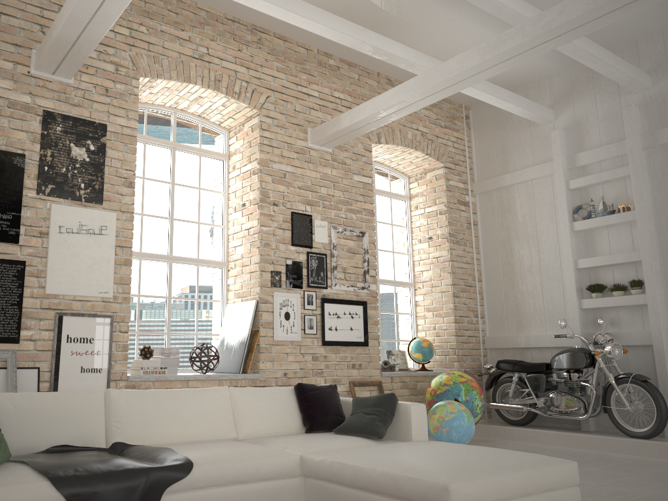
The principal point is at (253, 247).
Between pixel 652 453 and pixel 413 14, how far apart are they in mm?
5232

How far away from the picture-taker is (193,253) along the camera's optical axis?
258 inches

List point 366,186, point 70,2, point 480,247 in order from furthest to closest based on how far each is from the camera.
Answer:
1. point 480,247
2. point 366,186
3. point 70,2

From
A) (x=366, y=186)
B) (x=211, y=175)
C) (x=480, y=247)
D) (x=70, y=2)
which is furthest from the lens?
(x=480, y=247)

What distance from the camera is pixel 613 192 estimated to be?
7008 mm

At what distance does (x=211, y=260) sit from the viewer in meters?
6.65

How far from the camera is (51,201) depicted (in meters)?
5.06

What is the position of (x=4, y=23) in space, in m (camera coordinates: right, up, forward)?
(-2.18, 1.96, 5.07)

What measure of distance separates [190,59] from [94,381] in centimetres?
340

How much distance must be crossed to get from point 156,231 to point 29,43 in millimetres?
2219

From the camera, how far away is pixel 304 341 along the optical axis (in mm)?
6359

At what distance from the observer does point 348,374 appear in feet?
21.8

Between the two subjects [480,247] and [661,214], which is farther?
[480,247]

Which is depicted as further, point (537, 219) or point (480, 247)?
point (480, 247)

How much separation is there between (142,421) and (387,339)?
4.99m

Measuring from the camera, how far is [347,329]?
22.1ft

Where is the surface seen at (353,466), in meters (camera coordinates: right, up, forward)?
(0.55, -1.20, 3.20)

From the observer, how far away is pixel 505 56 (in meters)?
4.90

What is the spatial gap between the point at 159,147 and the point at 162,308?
180cm

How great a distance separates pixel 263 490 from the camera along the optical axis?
3.34 metres

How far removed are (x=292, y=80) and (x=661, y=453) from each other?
18.1ft

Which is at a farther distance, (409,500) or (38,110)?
(38,110)

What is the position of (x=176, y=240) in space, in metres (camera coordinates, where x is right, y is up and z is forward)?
(-0.86, 0.08, 6.46)
